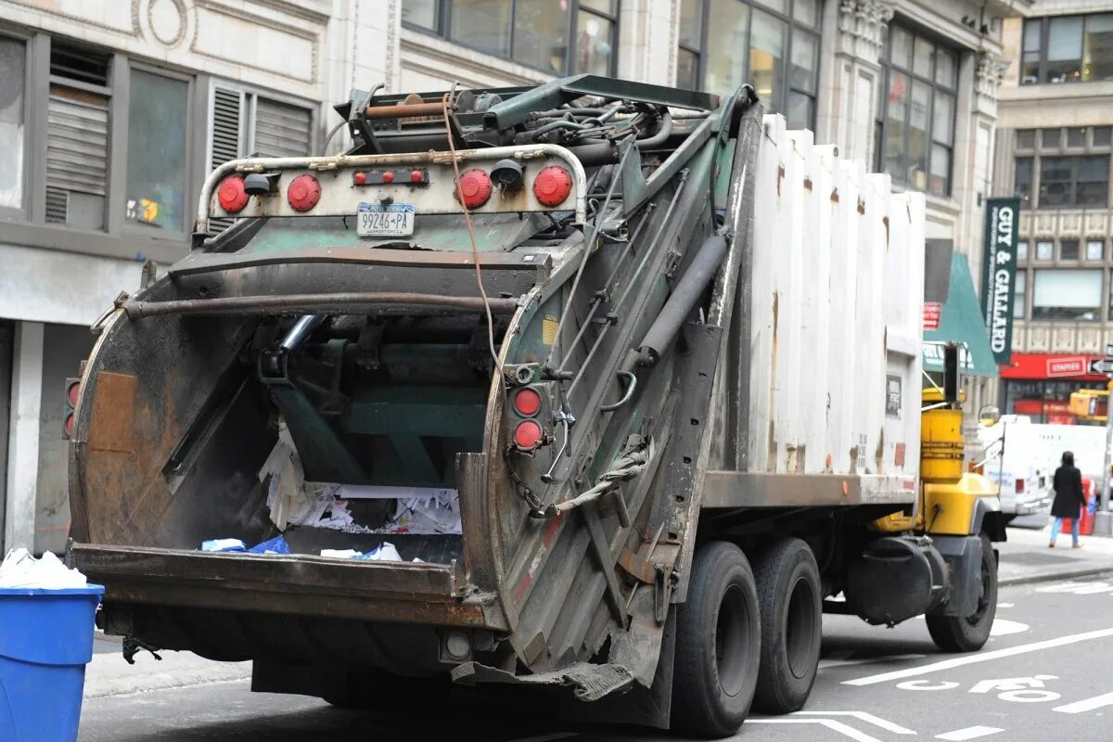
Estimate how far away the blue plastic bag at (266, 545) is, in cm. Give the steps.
Edge pixels: (247, 549), (289, 549)
Real size: about 19.4 cm
Apparent size = 289 - 247 = 42 px
Focal length: about 2520 px
Distance = focal length * real size / apparent size = 2520 * 19.4 / 42 = 1164.0 cm
